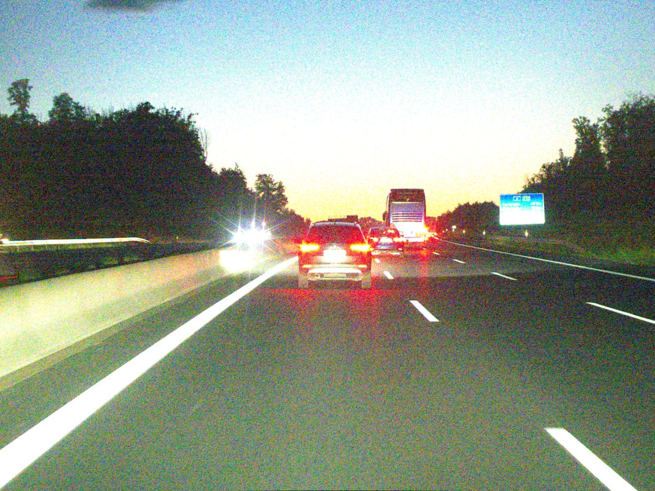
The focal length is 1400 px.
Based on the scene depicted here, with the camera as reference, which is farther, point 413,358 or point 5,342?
point 413,358

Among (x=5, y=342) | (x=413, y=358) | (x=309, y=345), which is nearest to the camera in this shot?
(x=5, y=342)

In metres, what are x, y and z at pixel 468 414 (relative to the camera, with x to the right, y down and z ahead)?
(1.16, 1.38, 11.49)

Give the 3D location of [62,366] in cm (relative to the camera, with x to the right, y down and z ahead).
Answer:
(-284, 129, 1505)

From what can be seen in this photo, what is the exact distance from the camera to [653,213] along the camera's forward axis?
79.7 m

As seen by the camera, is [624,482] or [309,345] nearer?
[624,482]

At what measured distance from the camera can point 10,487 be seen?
8.16 meters

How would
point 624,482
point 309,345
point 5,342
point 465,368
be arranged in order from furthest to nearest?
1. point 309,345
2. point 465,368
3. point 5,342
4. point 624,482

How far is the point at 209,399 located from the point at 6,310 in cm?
297

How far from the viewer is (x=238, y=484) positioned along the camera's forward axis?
8407 millimetres

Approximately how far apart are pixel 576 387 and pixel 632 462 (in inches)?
173

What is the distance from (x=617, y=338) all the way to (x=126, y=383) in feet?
27.6

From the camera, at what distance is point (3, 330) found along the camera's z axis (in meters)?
14.0

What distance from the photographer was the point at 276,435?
33.6ft

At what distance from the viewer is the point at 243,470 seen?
8772 mm

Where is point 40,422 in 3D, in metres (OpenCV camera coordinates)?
(-2.20, 1.35, 10.77)

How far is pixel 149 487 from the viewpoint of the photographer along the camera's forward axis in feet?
26.9

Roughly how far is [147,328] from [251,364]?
5.40 metres

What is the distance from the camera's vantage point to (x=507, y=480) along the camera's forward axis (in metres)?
8.54

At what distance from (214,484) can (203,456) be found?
43.9 inches

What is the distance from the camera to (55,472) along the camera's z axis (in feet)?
28.3

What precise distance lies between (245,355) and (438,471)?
7.78 meters
